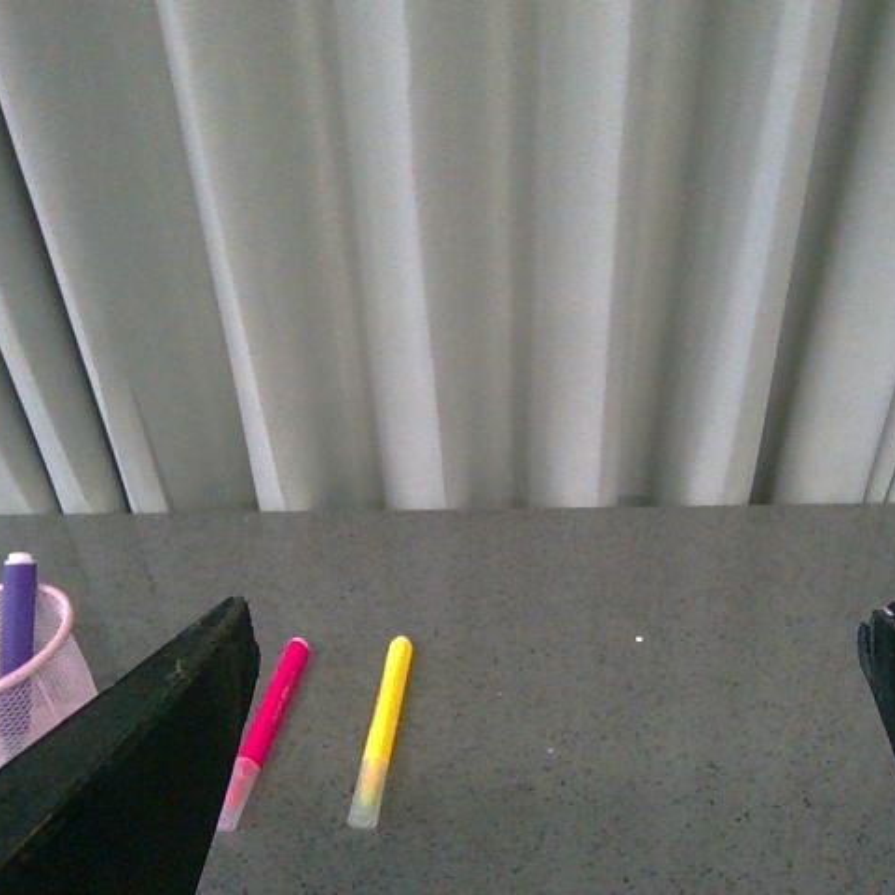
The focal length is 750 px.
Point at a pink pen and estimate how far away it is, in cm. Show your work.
Position in the image: (276, 700)
Edges: (220, 828), (303, 640)
Span in pixels = sqrt((303 - 220)^2 + (828 - 640)^2) = 206 px
Physical span ≈ 12.9 cm
Distance = focal length * physical span / span in pixels = 750 * 12.9 / 206 = 47.0 cm
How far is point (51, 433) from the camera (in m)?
0.62
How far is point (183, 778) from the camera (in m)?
0.08
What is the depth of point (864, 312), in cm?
56.6
